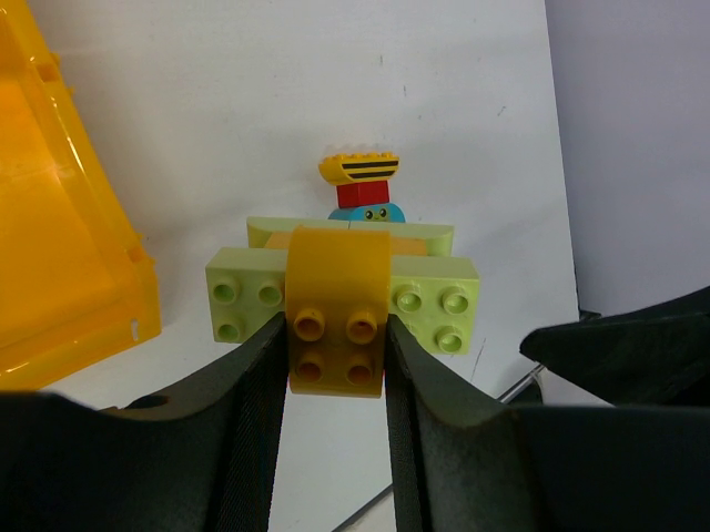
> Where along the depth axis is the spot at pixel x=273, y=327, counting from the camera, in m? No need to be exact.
Looks like 0.13m.
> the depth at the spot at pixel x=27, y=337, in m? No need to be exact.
0.24m.
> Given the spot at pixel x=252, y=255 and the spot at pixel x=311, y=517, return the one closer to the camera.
The spot at pixel x=252, y=255 is the nearer one.
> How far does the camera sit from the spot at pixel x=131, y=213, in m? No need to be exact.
Depth: 0.28m.
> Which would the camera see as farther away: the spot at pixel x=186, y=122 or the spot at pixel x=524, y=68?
the spot at pixel x=524, y=68
